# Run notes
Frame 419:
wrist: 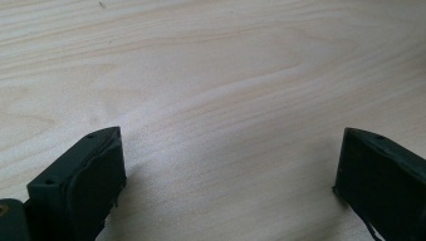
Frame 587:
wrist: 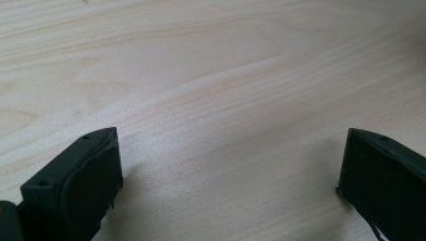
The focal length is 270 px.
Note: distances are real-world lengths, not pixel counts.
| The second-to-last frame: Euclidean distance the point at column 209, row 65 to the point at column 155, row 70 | 3 centimeters |
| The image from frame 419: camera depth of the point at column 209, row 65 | 14 centimeters |
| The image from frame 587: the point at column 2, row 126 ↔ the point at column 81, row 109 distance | 3 centimeters |
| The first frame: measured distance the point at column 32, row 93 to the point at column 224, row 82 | 9 centimeters |
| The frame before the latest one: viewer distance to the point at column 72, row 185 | 6 centimeters |
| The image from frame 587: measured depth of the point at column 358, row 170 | 8 centimeters |
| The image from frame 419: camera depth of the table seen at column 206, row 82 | 13 centimeters |
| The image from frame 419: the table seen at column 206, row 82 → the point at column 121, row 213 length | 7 centimeters |
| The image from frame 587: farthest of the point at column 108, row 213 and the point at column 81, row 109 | The point at column 81, row 109 |
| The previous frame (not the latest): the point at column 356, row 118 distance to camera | 13 centimeters |
